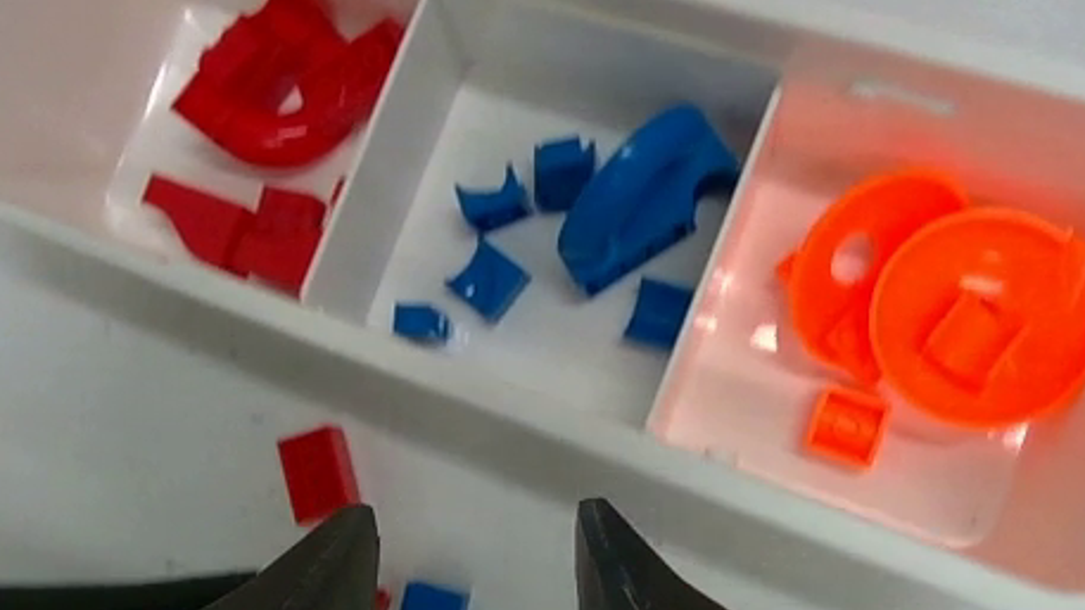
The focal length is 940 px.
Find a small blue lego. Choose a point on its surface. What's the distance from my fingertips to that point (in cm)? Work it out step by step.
Where the fingertips would meet: at (474, 522), depth ~ 14.9 cm
Small blue lego: at (490, 281), depth ~ 24.1 cm
Forward = object depth - fingertip depth = 24.1 - 14.9 = 9.2 cm
Right of the fingertips ~ 0.1 cm
Down from the fingertips ~ -5.0 cm
Straight-line distance = sqrt(forward**2 + right**2 + down**2) = sqrt(9.2**2 + 0.1**2 + (-5.0)**2) = 10.5 cm
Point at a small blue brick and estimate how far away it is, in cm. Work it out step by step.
Position in the image: (490, 210)
Edge pixels: (464, 212), (523, 188)
Size in the image = sqrt((523 - 464)**2 + (212 - 188)**2) = 64 px
True size ~ 1.6 cm
Depth = focal length * true size / size in the image = 940 * 1.6 / 64 = 23.5 cm
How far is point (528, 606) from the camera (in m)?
0.242
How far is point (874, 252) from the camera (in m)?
0.215
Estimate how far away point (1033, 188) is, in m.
0.197
